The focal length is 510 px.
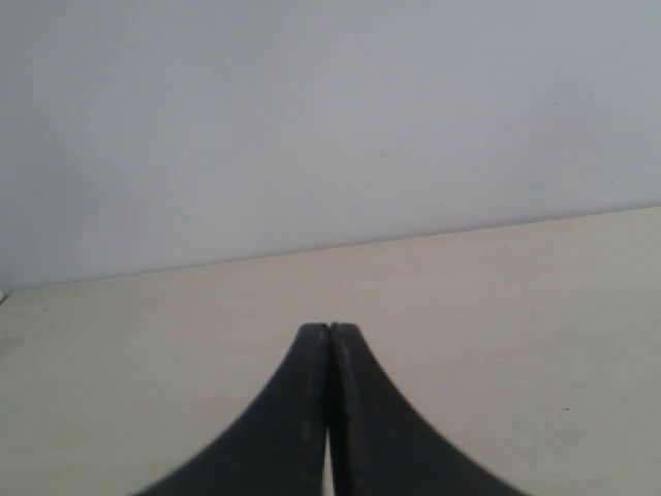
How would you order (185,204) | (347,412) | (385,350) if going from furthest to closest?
(185,204) > (385,350) > (347,412)

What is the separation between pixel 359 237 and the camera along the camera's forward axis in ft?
2.380

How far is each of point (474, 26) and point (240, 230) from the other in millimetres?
396

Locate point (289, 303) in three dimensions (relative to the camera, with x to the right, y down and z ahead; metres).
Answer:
(-0.046, 0.092, 0.597)

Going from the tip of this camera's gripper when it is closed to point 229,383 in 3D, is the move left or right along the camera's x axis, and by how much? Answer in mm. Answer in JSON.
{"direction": "left", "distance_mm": 94}

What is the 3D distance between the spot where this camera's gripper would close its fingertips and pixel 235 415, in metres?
0.353

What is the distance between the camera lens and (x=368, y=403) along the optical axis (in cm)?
8.2

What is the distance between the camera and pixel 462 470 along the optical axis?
2.51 inches

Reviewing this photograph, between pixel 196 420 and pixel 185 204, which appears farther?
pixel 185 204

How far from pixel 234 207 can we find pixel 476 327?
35.0 centimetres

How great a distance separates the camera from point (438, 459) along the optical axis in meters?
0.067

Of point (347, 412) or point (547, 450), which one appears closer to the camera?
point (347, 412)

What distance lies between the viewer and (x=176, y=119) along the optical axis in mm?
630

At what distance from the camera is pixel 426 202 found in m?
0.709

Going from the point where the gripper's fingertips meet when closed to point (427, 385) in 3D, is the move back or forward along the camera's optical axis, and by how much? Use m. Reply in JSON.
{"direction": "forward", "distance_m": 0.324}

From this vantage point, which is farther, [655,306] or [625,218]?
[625,218]

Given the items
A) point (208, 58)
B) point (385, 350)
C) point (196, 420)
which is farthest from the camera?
point (208, 58)

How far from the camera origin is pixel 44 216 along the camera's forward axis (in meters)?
0.674

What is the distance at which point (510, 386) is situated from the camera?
0.433 m

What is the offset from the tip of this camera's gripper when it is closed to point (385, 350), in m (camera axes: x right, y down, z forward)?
(0.054, 0.090, 0.375)

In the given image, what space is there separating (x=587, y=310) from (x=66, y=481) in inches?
19.37

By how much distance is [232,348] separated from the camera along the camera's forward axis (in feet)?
1.728

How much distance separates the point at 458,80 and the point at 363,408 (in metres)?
0.614

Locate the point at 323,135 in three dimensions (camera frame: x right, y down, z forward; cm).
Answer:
(-0.6, -11.5, 65.4)

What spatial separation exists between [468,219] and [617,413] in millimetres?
368

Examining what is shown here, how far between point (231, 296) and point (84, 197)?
0.236 m

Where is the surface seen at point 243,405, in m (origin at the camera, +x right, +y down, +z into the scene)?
(-0.075, 0.158, 0.447)
